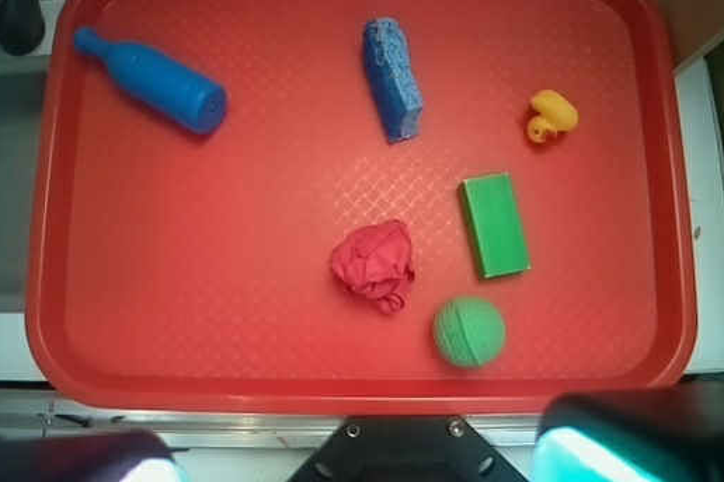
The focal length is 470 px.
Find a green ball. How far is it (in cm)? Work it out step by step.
Pixel: (467, 331)
Opposite edges: (434, 332), (505, 332)
Size in the image = 505 - 434 = 71 px
Actual size ~ 3.8 cm
Distance from the camera = focal length * actual size / size in the image = 470 * 3.8 / 71 = 25.2 cm
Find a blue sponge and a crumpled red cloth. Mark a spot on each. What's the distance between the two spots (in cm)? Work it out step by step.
Blue sponge: pixel (393, 79), depth ~ 26.7 cm
Crumpled red cloth: pixel (372, 265), depth ~ 24.4 cm
Gap across the image ~ 11.0 cm
Depth gap = 26.7 - 24.4 = 2.3 cm
Straight-line distance = sqrt(gap across the image**2 + depth gap**2) = sqrt(11.0**2 + 2.3**2) = 11.2 cm
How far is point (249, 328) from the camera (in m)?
0.28
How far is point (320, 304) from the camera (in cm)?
28.0
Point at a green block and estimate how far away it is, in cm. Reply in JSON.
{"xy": [494, 224], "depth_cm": 27.2}
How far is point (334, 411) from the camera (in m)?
0.26
